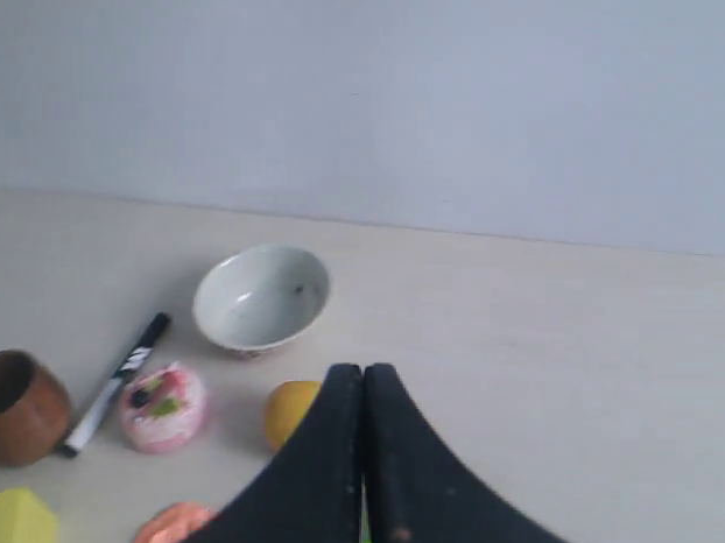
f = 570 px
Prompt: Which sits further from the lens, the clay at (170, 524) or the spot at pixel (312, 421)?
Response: clay at (170, 524)

